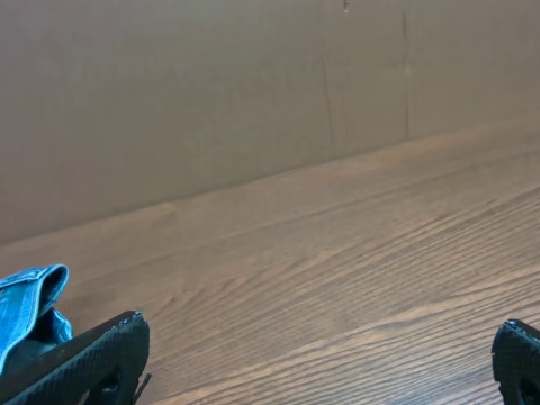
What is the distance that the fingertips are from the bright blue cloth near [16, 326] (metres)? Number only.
0.28
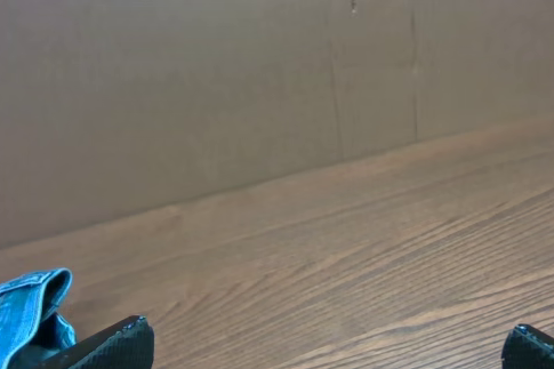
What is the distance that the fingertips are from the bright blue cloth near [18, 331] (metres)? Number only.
0.28
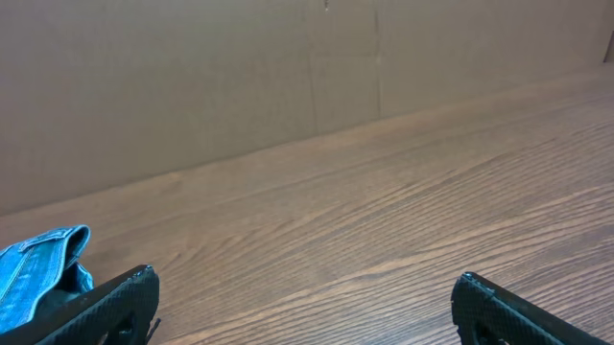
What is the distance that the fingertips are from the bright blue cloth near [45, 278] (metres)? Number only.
0.28
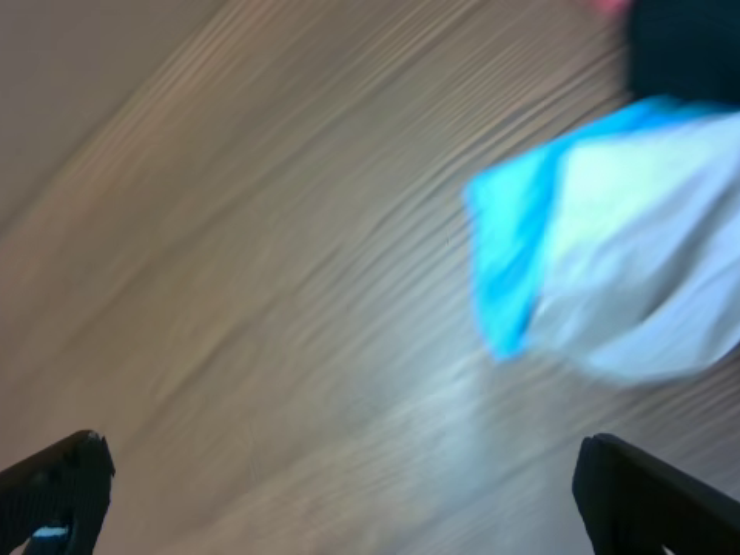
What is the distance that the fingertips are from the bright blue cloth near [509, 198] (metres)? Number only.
0.27
